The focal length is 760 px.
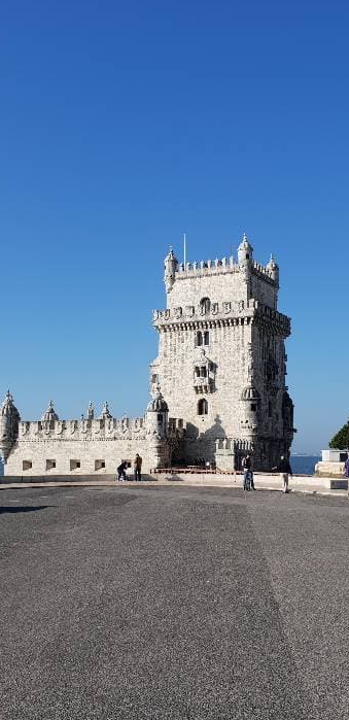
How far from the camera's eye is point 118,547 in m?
16.9

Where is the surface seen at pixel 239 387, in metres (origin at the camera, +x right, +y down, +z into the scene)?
(4.50, 1.94, 52.90)

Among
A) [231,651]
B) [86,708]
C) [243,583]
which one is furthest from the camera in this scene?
[243,583]

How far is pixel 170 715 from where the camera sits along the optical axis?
23.7 feet

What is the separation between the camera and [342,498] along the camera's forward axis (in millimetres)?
32825

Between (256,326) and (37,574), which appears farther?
(256,326)

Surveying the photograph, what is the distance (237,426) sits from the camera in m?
52.8

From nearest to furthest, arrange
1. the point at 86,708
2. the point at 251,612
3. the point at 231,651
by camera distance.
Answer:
1. the point at 86,708
2. the point at 231,651
3. the point at 251,612

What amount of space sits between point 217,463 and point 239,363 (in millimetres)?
7323

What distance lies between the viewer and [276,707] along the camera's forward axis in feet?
24.4

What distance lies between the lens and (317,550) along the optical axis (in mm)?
16738

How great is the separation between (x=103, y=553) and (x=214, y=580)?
11.6 feet

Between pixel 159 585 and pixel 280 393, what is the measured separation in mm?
45910

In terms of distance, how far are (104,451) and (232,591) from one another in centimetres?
4357

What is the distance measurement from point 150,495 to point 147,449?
20977 millimetres

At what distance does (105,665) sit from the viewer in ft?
28.3

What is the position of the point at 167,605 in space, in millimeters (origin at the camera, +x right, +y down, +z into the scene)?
(-108, 3671, 11421)

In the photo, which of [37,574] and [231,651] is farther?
[37,574]

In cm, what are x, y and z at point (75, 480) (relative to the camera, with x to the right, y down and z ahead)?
(-580, 708, 4477)

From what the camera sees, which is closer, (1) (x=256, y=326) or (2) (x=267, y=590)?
(2) (x=267, y=590)

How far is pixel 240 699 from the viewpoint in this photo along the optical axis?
25.1 feet

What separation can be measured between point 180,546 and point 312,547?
2972 millimetres

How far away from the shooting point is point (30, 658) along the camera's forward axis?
8.91 metres
